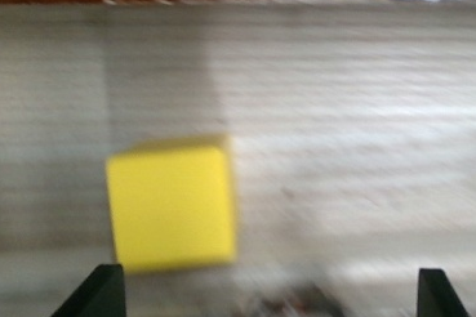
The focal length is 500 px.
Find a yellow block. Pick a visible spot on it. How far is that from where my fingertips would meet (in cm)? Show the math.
Where the fingertips would meet: pixel (276, 280), depth ≈ 16.4 cm
Yellow block: pixel (169, 187), depth ≈ 20.0 cm
Forward = object depth − fingertip depth = 20.0 − 16.4 = 3.6 cm
Right of the fingertips ≈ -4.5 cm
Down from the fingertips ≈ -2.4 cm
Total distance = √(forward² + right² + down²) = √(3.6² + (-4.5)² + (-2.4)²) = 6.2 cm
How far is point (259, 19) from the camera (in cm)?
25.6
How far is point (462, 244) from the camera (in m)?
0.253
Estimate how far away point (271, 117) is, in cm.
25.9
